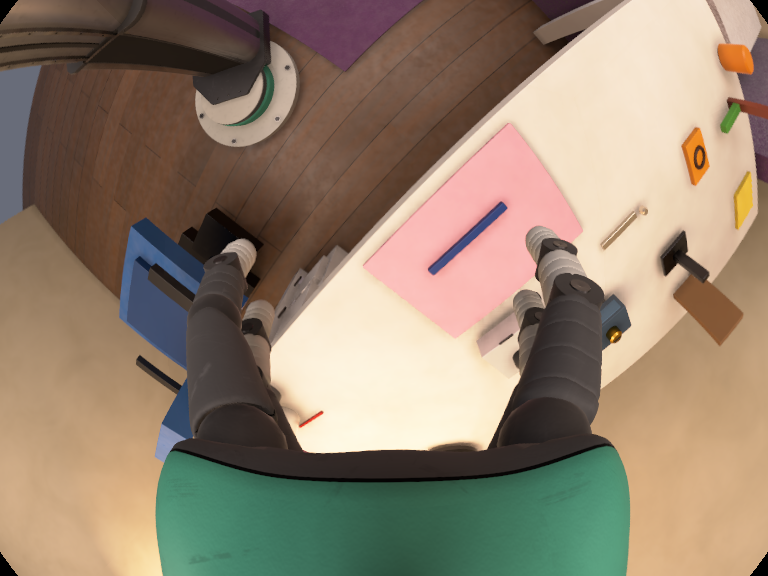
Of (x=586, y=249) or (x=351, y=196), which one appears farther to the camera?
(x=351, y=196)

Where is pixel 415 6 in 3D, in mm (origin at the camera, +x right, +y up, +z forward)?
(120, 1076, 682)

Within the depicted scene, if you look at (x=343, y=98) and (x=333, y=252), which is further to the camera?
(x=333, y=252)

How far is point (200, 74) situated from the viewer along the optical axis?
646 mm

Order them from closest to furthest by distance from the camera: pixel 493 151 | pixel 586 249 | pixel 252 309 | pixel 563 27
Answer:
pixel 252 309 → pixel 493 151 → pixel 586 249 → pixel 563 27

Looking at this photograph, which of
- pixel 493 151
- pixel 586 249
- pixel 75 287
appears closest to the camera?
pixel 493 151

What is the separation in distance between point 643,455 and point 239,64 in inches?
85.29

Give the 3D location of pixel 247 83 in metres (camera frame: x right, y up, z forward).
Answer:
(-0.488, 0.731, 0.734)

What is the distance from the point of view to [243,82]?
730 mm

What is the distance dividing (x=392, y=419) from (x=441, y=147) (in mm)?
986

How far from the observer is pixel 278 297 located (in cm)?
140.9

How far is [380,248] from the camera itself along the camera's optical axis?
1.329 ft

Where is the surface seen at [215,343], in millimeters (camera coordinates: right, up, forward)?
(-41, -13, 59)

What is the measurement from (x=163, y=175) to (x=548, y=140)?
61.65 inches

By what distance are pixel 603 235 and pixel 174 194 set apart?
65.07 inches

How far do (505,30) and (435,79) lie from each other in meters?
0.401

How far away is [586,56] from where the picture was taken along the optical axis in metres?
0.232

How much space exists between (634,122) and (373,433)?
91.2 centimetres

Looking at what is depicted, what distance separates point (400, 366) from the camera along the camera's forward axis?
1.797 ft

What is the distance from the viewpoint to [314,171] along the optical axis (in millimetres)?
1071

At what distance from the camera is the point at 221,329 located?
6.4cm

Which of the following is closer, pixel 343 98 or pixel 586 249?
pixel 586 249

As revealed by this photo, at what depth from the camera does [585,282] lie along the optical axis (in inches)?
2.84
